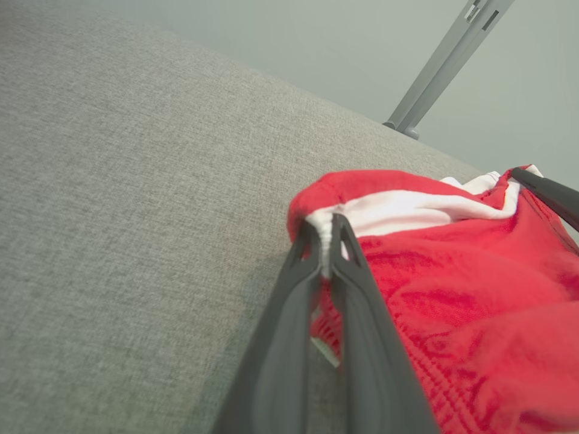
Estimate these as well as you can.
Query: How far off is the spot at [442, 52] from whoever took this picture?
(1) 104.1 cm
(2) 49.0 cm
Result: (2)
Query: Depth to the spot at [20, 284], please.
(1) 5.3 cm
(2) 10.0 cm
(3) 2.8 cm
Result: (2)
Query: What's the length of the vector from the spot at [20, 284] to the spot at [396, 62]?
(1) 58.6 cm
(2) 83.2 cm
Result: (1)
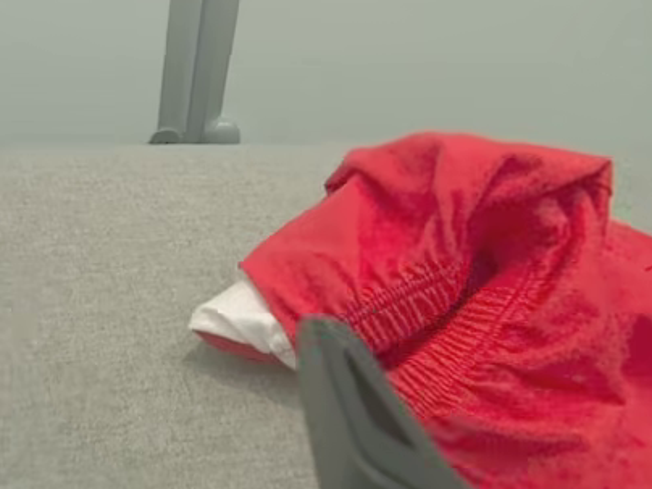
Query: How far off is the spot at [512, 291] from whoever took this picture?
(1) 42.7 cm
(2) 26.3 cm
Result: (2)
Query: Depth to the spot at [78, 470], please.
(1) 21.6 cm
(2) 10.1 cm
Result: (1)
Query: What's the length of the vector from the spot at [265, 128] to the spot at [78, 470]?
(1) 102.8 cm
(2) 63.4 cm
Result: (2)
